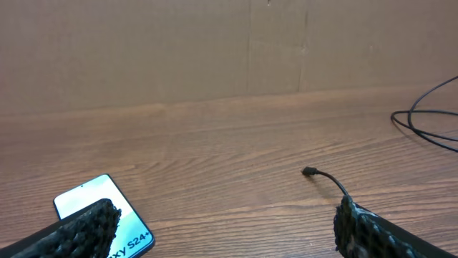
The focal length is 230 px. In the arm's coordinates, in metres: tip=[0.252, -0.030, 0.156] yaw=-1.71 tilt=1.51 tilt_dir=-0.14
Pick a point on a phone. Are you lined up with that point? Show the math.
Phone: pixel (132, 243)
Spot straight below the gripper: below the image
Error right in the image ≈ -0.107 m
Error up in the image ≈ 0.093 m
Image right, in the arm's axes = (cos(yaw), sin(yaw)) = (cos(-1.71), sin(-1.71)) = (-0.139, -0.990)
Image up, in the arm's axes = (-sin(yaw), cos(yaw)) = (0.990, -0.139)
Move = error right * image right + error up * image up = -0.107 * (-0.139, -0.990) + 0.093 * (0.990, -0.139) = (0.107, 0.093) m
New position = tip + move = (0.252, -0.030) + (0.107, 0.093) = (0.359, 0.063) m
Distance to move = sqrt(0.107^2 + 0.093^2) = 0.142 m
Lined up (within 0.02 m)? 0.142 >= 0.02, so no
